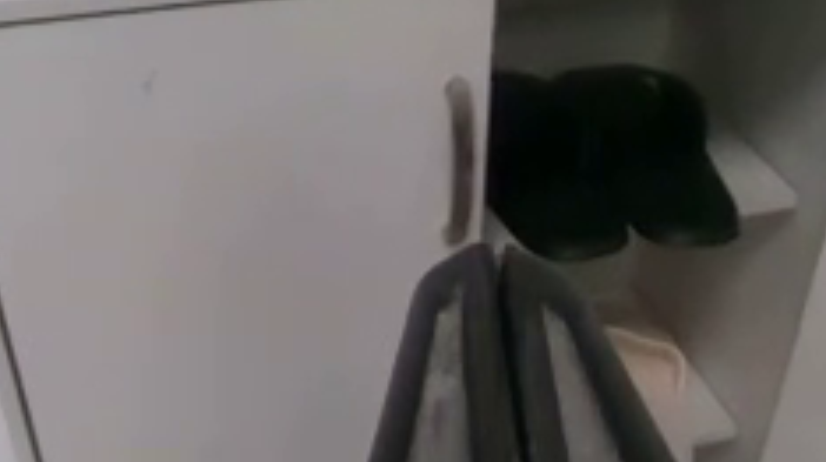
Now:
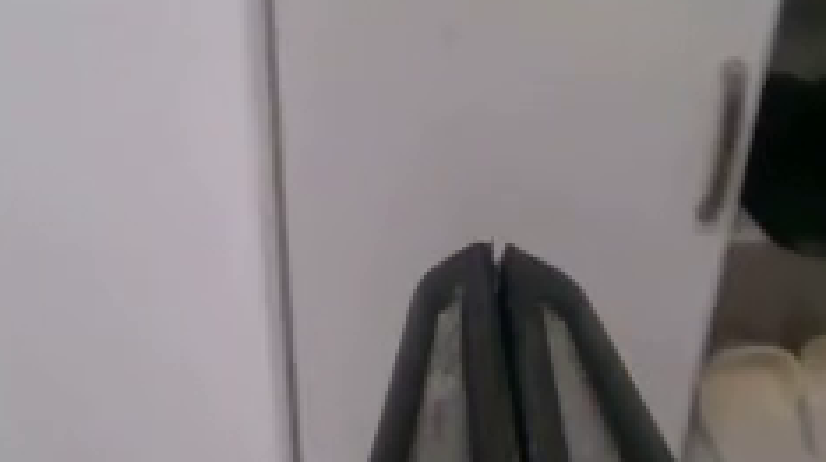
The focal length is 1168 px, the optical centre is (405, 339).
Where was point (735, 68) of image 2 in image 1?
[460, 86]
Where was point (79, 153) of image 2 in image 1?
out of view
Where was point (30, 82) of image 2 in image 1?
out of view
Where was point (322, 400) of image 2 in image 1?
out of view
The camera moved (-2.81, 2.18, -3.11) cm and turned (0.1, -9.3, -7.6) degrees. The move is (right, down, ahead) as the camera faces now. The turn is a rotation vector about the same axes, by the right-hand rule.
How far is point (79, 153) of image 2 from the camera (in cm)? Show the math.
In image 1: out of view, so can't triangulate
Depth by eye ~ 73.3 cm
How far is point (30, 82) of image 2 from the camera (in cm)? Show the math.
In image 1: out of view, so can't triangulate
Depth by eye ~ 70.3 cm
